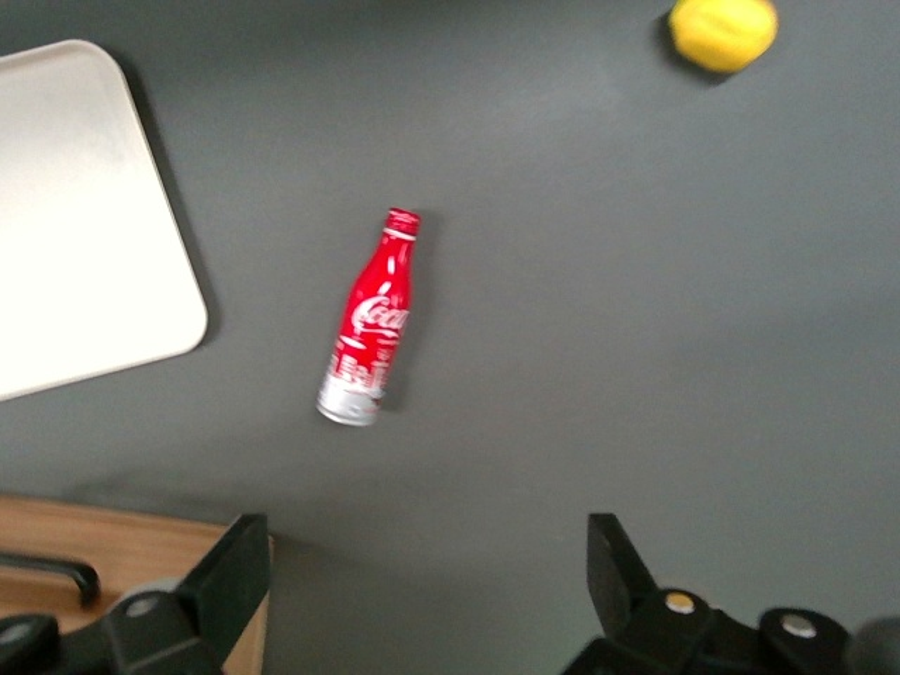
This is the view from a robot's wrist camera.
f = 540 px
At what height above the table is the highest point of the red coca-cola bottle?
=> 50mm
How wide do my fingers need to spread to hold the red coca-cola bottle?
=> 49mm
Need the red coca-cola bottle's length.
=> 184mm
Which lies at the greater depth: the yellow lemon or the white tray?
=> the white tray
